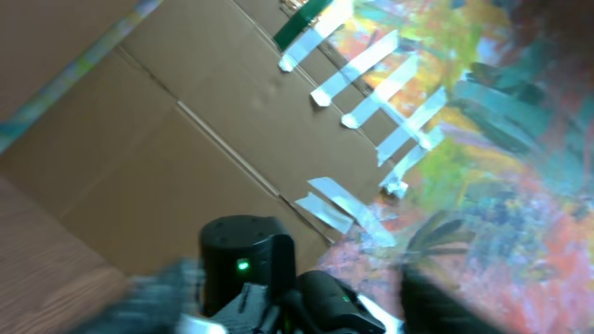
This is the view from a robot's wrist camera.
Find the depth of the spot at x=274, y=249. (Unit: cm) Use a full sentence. From the lens, the spot at x=274, y=249 is about 22.5 centimeters away.
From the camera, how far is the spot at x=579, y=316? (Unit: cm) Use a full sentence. Seen from the camera, the spot at x=579, y=316 lies at a depth of 106.9 centimeters.
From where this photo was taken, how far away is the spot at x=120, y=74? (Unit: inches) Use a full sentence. From the lens, the spot at x=120, y=74 is about 31.7 inches away.
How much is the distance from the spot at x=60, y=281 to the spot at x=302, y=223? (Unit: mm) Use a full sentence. In the real scene, the spot at x=60, y=281 and the spot at x=302, y=223 are separated by 580 millimeters, point to point.
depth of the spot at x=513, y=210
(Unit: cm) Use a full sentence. The range from the camera to the spot at x=513, y=210 is 101.7 centimeters.
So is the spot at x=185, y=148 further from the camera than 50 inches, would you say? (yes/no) No.
